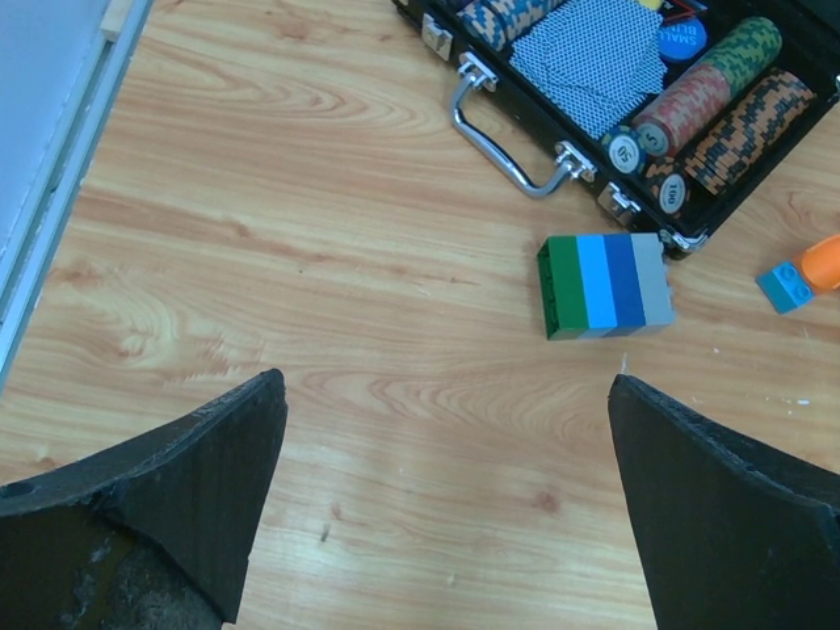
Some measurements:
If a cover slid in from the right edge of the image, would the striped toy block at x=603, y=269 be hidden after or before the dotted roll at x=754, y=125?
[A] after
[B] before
[A] after
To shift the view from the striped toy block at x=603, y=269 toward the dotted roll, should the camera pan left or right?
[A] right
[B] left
[A] right
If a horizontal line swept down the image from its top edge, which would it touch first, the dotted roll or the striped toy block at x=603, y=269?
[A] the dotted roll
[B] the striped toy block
[A] the dotted roll
